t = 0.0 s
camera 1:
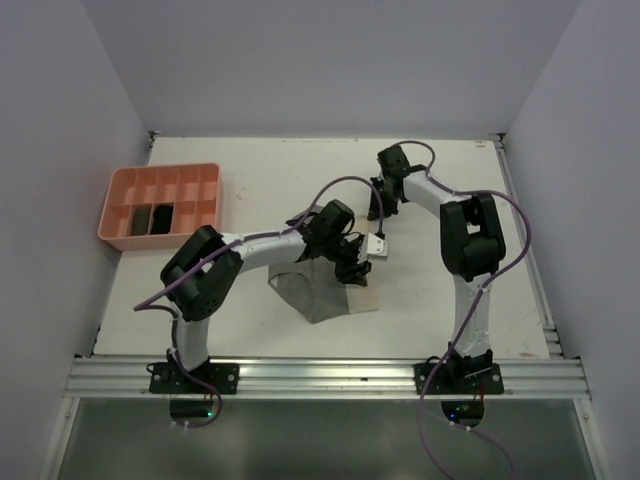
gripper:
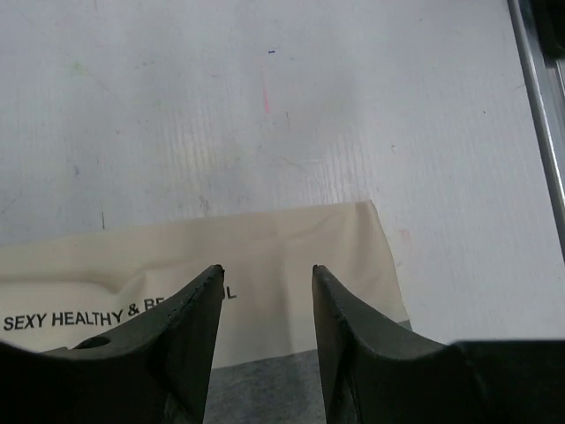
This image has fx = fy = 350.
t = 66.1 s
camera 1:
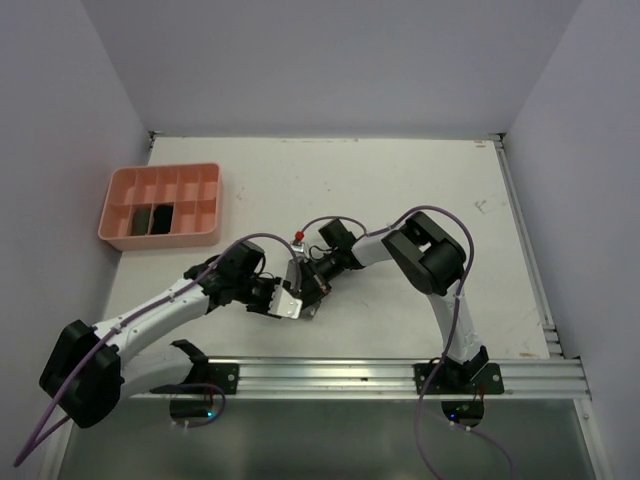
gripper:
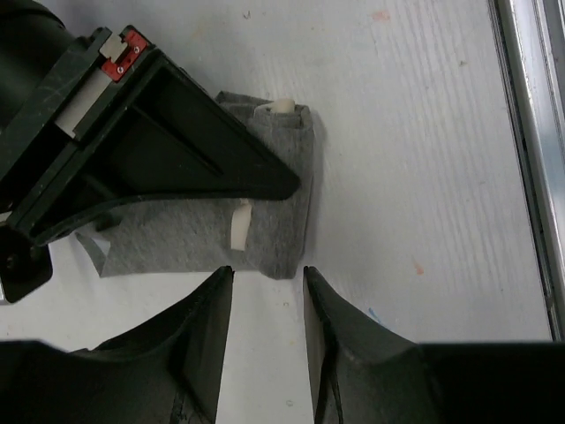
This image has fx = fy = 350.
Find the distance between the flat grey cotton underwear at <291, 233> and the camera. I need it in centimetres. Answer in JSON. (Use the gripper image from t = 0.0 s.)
{"answer_cm": 19.9}

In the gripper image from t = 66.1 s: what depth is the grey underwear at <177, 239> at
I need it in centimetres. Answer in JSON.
{"answer_cm": 21.4}

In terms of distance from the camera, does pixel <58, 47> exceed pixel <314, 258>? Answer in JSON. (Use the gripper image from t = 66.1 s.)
{"answer": false}

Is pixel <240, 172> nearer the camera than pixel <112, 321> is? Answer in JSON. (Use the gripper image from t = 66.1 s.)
{"answer": true}

